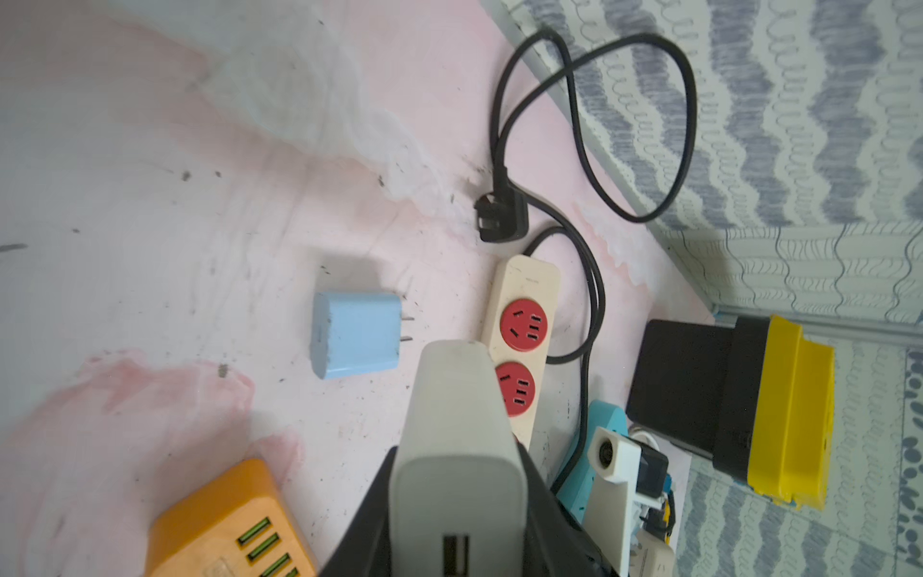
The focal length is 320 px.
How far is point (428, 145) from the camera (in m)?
0.218
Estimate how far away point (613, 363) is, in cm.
41.1
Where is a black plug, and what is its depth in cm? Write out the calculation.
Location: (501, 207)
Edges: (494, 168), (507, 241)
Apparent size = sqrt((507 - 494)^2 + (241 - 168)^2) = 74 px
Real size: about 5.3 cm
Distance from the camera = focal length * real size / apparent size = 320 * 5.3 / 74 = 22.9 cm
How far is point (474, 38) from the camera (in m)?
0.237
